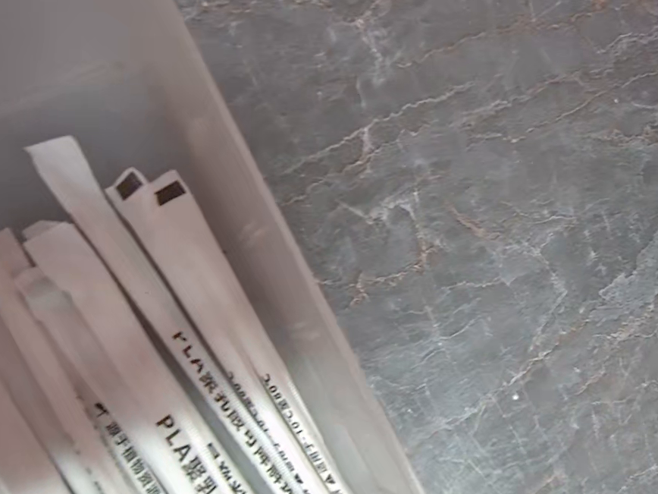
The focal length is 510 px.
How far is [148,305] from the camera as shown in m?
0.179

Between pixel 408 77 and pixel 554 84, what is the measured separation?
8.3 centimetres

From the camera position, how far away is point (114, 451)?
168 millimetres

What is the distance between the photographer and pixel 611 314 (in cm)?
24.6

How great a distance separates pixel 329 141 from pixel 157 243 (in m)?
0.078

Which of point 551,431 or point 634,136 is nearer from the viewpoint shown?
point 551,431

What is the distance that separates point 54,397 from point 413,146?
161 mm

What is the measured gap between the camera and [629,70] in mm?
273

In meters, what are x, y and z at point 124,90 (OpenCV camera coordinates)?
(-0.069, -0.049, 0.192)

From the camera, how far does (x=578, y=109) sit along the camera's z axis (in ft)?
0.847

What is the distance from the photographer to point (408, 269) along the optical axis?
21.8 centimetres

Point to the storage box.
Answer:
(172,32)

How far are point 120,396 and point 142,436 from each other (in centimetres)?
1.4

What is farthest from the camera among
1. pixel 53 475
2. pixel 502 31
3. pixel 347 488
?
pixel 502 31

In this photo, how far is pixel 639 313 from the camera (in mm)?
251

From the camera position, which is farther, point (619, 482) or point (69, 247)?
point (619, 482)

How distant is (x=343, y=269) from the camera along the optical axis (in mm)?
210

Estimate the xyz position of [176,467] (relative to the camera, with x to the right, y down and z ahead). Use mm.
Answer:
(-50, 69, 172)
